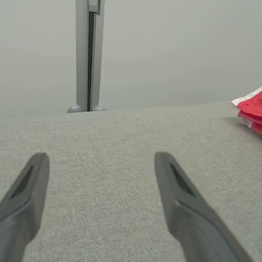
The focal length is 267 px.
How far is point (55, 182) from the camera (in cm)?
25.5
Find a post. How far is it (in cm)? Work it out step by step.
Pixel: (87, 15)
Edge pixels: (76, 22), (103, 23)
Apparent size = sqrt((103 - 76)^2 + (23 - 22)^2) = 27 px
Physical size ≈ 6.6 cm
Distance from the camera = focal length * physical size / apparent size = 267 * 6.6 / 27 = 65.3 cm
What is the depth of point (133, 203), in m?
0.235
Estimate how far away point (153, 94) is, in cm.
78.6
